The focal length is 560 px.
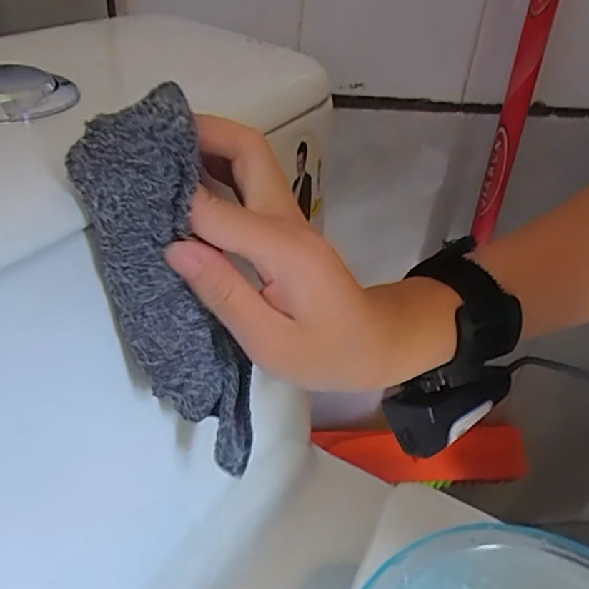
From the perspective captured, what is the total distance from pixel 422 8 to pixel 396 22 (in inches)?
0.92

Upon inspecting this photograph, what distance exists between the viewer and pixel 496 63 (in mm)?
499

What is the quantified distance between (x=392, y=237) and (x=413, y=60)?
172 mm

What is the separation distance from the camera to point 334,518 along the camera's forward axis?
0.47 metres

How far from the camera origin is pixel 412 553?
0.31 metres

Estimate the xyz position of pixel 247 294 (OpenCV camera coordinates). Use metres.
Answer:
(-0.017, 0.000, 0.209)

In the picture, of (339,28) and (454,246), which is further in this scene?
(339,28)

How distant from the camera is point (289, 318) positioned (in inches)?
8.38

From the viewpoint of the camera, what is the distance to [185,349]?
22.5 cm

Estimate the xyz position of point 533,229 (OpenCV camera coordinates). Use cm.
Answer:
(12.8, -3.5, 30.0)

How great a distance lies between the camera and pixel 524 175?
1.908ft

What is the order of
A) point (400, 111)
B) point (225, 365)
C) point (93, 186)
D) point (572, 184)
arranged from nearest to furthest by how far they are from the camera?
point (93, 186)
point (225, 365)
point (400, 111)
point (572, 184)

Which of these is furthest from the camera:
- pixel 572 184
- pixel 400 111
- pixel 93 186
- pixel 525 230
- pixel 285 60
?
pixel 572 184

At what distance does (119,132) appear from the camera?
17.8 centimetres

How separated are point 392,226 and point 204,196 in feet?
1.33

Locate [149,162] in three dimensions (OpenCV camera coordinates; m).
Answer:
(-0.047, -0.042, 0.181)

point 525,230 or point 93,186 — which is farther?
point 525,230

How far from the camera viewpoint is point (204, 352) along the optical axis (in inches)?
9.04

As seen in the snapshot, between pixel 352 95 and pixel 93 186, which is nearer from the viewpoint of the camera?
pixel 93 186

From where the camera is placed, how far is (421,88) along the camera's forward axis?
507 mm

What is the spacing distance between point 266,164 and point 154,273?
59 mm

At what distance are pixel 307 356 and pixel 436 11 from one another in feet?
1.26

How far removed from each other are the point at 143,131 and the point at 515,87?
1.268 feet
